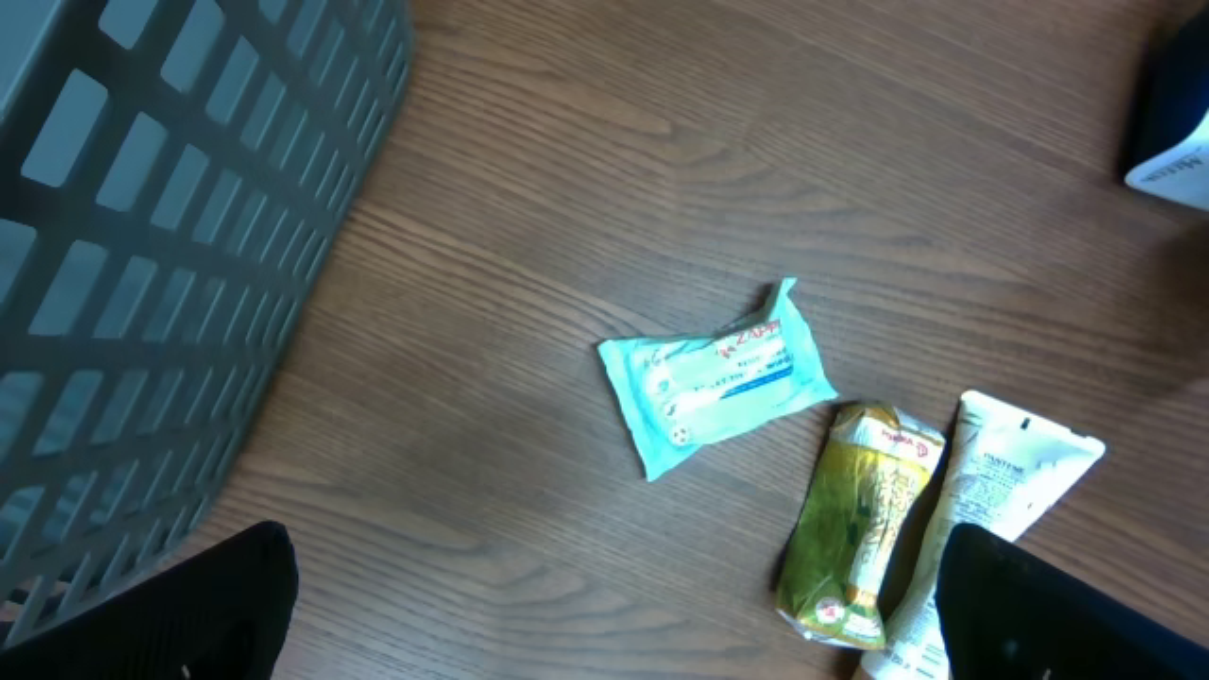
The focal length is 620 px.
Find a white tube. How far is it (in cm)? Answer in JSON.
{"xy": [1022, 459], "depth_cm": 35.7}
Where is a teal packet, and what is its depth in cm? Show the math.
Location: (703, 388)
Edge pixels: (622, 413), (813, 341)
Span in the image = sqrt((813 - 622)**2 + (413 - 341)**2) = 204 px
Actual span ~ 12.4 cm
Depth = focal length * actual span / span in the image = 620 * 12.4 / 204 = 37.7 cm
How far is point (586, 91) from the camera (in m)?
0.383
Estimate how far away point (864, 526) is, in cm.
33.9
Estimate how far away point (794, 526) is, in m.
0.381
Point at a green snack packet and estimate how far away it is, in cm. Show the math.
Location: (875, 469)
Edge pixels: (823, 641), (893, 406)
Span in the image = sqrt((893 - 823)**2 + (641 - 406)**2) = 245 px
Actual span ~ 13.7 cm
Depth = focal length * actual span / span in the image = 620 * 13.7 / 245 = 34.7 cm
